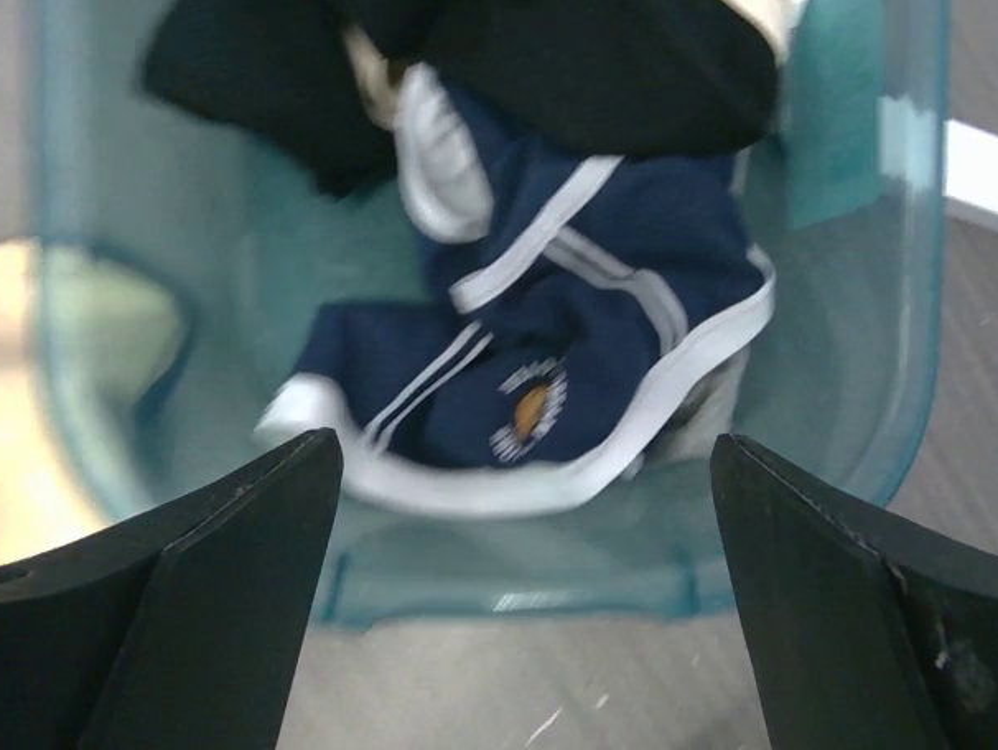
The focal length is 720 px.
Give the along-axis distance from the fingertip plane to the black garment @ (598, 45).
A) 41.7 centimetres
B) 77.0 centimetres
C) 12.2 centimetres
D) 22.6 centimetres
C
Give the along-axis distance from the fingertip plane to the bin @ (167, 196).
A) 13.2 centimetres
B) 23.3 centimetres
A
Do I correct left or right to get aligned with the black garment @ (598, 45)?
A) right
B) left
A
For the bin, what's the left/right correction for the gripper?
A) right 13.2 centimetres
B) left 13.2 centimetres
B
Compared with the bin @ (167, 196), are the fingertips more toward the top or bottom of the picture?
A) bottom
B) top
A
